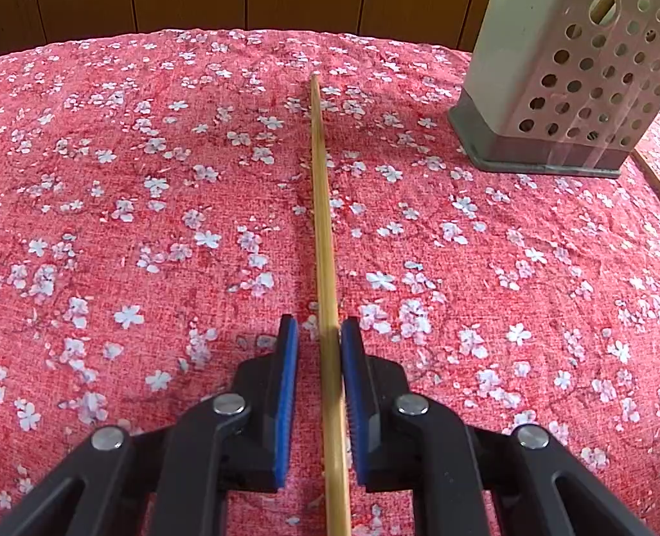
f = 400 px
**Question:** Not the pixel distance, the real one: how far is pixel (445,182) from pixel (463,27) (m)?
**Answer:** 1.325 m

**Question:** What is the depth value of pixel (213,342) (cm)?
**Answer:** 12.7 cm

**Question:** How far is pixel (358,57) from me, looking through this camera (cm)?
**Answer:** 25.1 cm

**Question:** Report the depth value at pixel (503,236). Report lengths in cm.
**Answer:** 17.1 cm

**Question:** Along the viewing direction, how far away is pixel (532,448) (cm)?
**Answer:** 6.6 cm

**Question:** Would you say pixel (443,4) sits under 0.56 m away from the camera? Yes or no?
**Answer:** no

